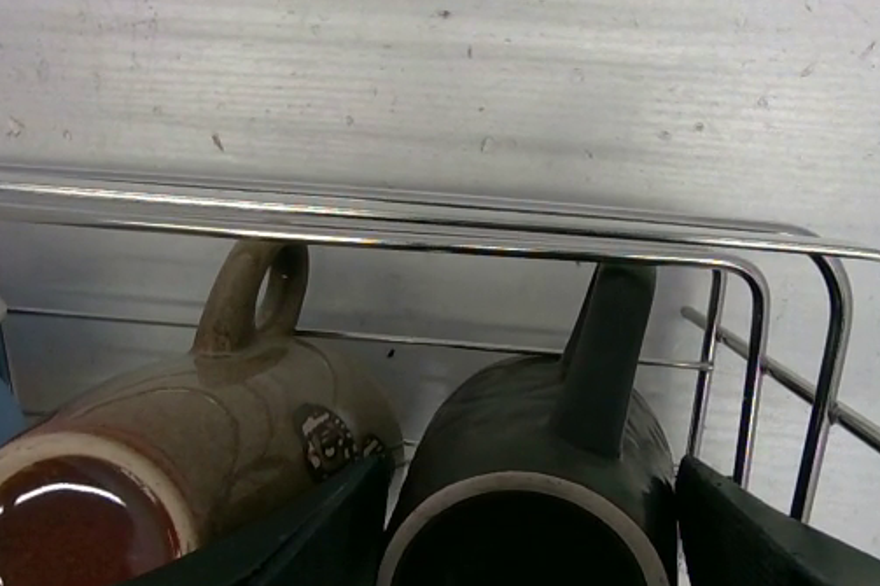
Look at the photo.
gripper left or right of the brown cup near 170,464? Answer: right
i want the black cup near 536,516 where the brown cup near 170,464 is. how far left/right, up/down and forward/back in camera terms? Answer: left by 0.056 m, up by 0.012 m, back by 0.018 m
